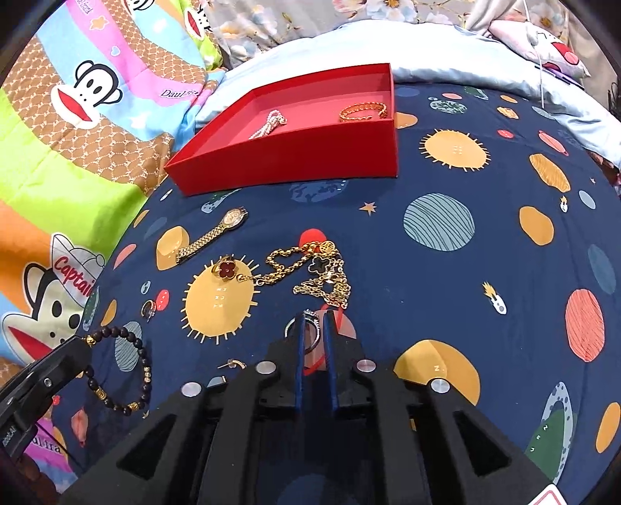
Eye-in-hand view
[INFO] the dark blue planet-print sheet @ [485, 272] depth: 113 mm.
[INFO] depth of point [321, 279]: 145 mm.
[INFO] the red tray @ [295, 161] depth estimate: 182 mm.
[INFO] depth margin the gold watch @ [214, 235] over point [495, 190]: 58 mm.
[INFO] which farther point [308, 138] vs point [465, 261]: Point [308, 138].
